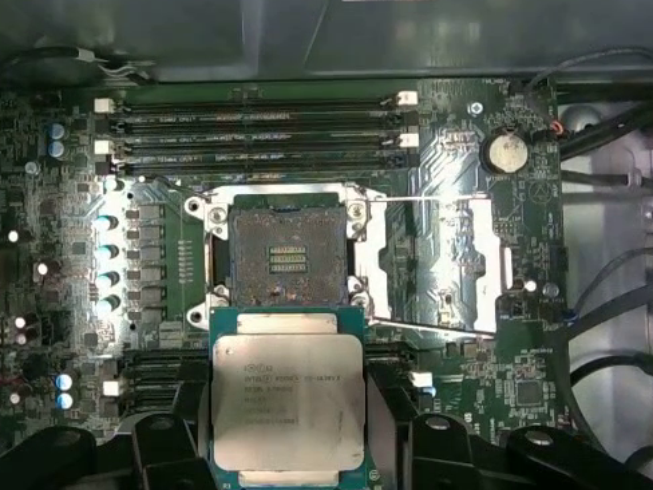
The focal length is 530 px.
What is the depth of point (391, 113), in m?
0.266
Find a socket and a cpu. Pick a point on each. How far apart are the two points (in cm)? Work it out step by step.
Socket: at (281, 255), depth: about 26.8 cm
Cpu: at (288, 400), depth: about 15.0 cm
Offset in the image plane: about 2.5 cm
Depth offset = 26.8 - 15.0 = 11.8 cm
Straight-line distance = sqrt(offset in the image plane^2 + depth offset^2) = sqrt(2.5^2 + 11.8^2) = 12.1 cm
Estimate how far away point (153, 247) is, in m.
0.267
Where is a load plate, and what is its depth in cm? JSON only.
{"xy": [426, 260], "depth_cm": 27.1}
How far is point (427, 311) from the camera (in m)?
0.270
